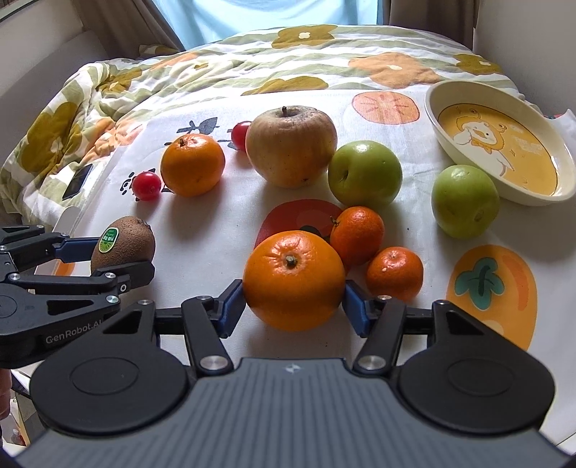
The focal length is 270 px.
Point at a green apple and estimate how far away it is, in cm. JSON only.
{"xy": [464, 195], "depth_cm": 15.0}
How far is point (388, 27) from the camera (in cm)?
89.2
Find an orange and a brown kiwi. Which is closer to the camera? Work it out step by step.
Orange: at (295, 278), depth ≈ 11.5 cm
Brown kiwi: at (126, 241), depth ≈ 15.9 cm
Depths: 11.5 < 15.9
Closer: orange
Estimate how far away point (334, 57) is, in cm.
77.1
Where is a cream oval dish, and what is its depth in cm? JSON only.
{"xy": [485, 127], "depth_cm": 23.8}
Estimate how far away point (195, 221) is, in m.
0.222
